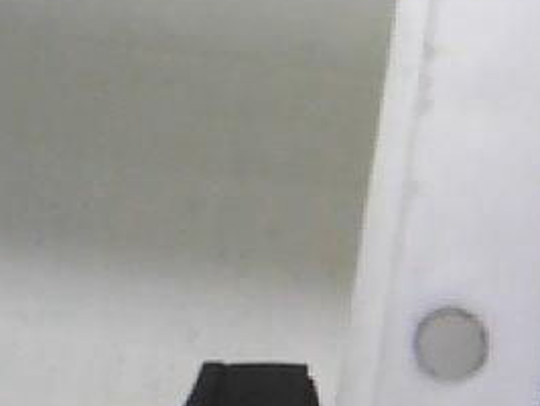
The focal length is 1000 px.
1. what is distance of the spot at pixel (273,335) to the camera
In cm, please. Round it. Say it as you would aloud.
thirty-one centimetres
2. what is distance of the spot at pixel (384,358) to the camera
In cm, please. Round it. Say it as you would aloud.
eight centimetres
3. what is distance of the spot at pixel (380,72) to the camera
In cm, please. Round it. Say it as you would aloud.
forty-one centimetres
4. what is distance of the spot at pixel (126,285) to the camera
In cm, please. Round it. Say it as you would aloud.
thirty-three centimetres
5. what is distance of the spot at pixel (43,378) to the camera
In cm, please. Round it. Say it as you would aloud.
thirty-two centimetres
